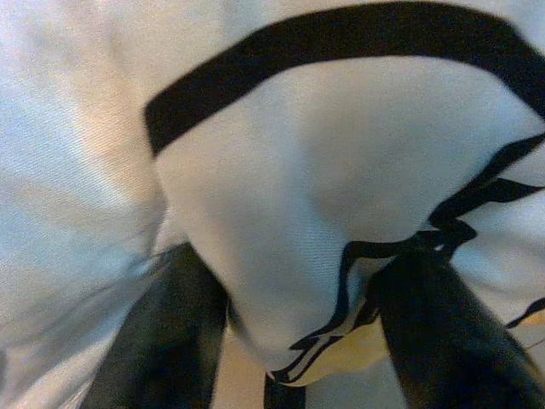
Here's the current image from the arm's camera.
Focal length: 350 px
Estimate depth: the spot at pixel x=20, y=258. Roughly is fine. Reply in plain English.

The spot at pixel x=20, y=258 sits about 0.07 metres away.

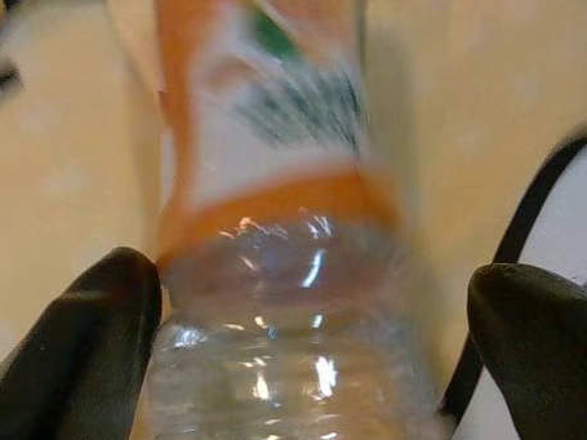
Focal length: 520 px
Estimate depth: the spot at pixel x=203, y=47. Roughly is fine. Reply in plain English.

The spot at pixel x=203, y=47 sits about 0.11 metres away.

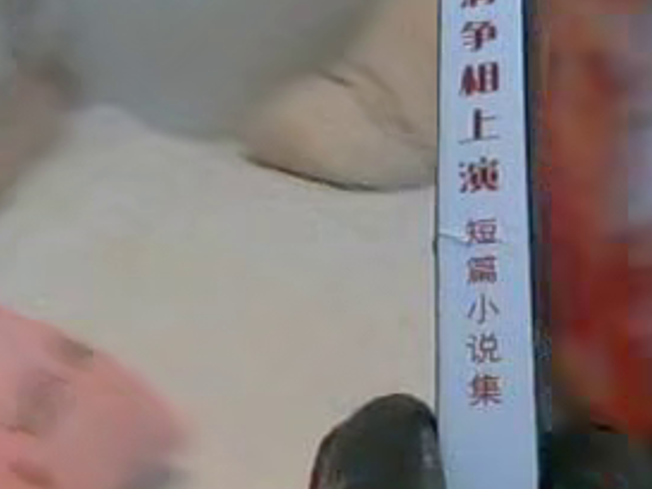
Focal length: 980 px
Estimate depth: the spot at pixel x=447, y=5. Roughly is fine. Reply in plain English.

The spot at pixel x=447, y=5 sits about 0.10 metres away.

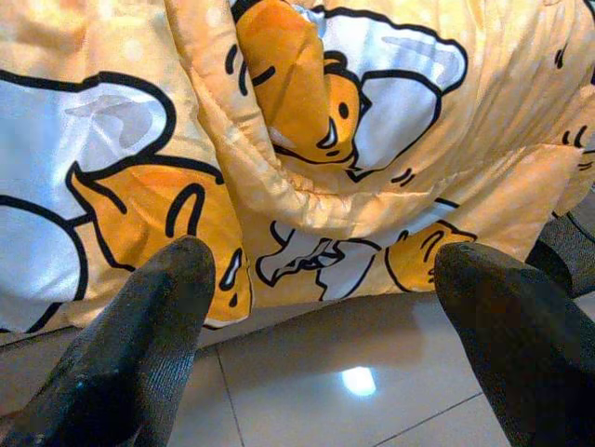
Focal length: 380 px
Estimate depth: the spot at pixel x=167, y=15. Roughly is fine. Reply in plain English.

The spot at pixel x=167, y=15 sits about 0.24 metres away.

